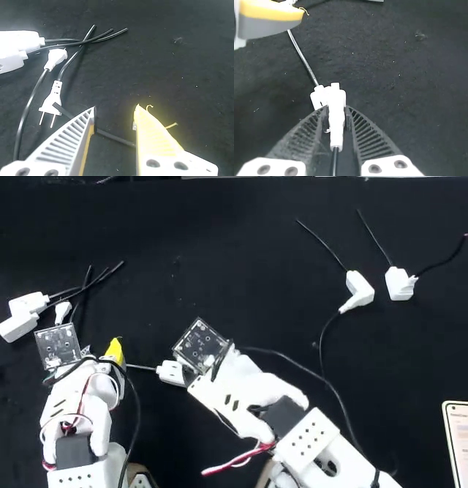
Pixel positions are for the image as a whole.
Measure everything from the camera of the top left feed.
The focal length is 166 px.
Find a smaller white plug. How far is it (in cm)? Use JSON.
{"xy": [55, 58], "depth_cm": 21.3}
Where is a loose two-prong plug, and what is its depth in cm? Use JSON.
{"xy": [51, 106], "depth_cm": 18.2}
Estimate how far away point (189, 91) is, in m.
0.232
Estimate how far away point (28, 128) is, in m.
0.182
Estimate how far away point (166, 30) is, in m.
0.288
